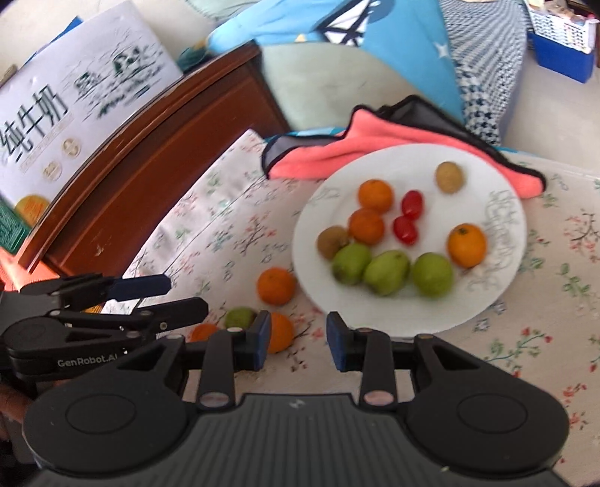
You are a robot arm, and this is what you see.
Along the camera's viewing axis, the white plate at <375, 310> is 7.4 inches out.
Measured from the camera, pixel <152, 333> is 5.9 inches away.
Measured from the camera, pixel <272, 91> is 17.6 inches away.
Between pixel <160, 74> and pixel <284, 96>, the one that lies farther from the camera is pixel <284, 96>.
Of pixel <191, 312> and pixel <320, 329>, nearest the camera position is pixel <191, 312>.
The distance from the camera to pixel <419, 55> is 9.1 inches.
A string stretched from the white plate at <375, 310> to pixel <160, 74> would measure 18.3 inches.
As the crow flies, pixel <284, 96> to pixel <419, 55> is 10.4 inches.
